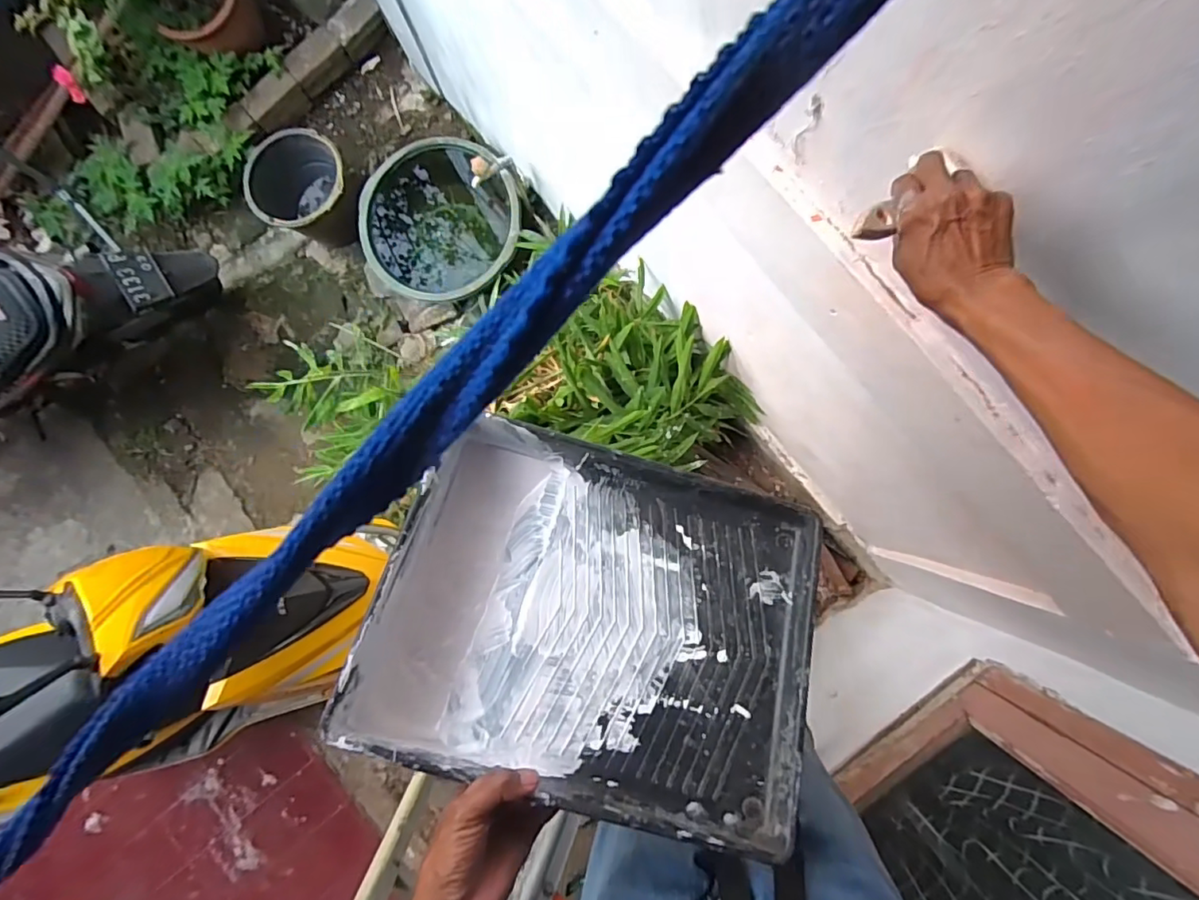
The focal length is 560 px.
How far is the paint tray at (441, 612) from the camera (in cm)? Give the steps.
Edges: (364, 618), (806, 740)
Actual span ≈ 38.9 cm
Apparent span = √((806 − 364)² + (740 − 618)²) = 459 px
Distance = focal length × actual span ÷ apparent span = 560 × 38.9 ÷ 459 = 47.5 cm
